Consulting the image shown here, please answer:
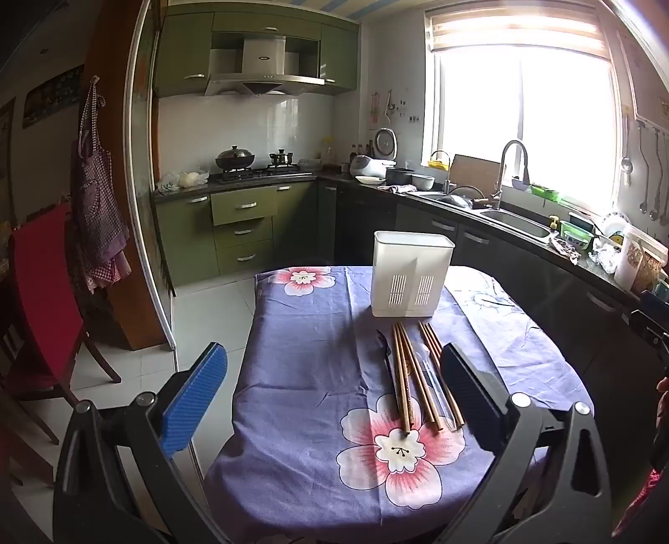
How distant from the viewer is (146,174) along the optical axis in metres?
1.323

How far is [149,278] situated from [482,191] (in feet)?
6.436

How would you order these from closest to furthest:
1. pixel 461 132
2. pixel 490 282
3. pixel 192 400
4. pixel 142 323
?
pixel 192 400, pixel 490 282, pixel 142 323, pixel 461 132

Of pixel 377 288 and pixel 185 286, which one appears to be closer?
pixel 377 288

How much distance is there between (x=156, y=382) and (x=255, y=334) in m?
1.120

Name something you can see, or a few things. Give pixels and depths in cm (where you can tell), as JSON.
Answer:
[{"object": "white bin", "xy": [412, 274], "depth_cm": 46.0}, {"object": "window", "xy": [523, 126]}, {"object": "cloth", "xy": [301, 377], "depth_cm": 37.1}]

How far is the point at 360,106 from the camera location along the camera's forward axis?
79.76 inches

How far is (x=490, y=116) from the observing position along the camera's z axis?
1278 mm

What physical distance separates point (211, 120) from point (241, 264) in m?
1.345

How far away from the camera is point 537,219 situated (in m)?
1.109

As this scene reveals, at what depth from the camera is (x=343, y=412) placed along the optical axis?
31.5cm

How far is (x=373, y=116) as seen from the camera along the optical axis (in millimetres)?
2018

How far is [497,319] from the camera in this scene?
0.494 meters

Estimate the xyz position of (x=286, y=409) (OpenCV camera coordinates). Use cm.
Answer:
(-6.3, 18.6, 31.6)

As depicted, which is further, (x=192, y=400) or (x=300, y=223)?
(x=300, y=223)

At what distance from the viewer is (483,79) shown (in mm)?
1190

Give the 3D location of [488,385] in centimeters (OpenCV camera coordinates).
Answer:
(5.4, 3.8, 7.1)

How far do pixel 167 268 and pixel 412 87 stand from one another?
2.394 meters
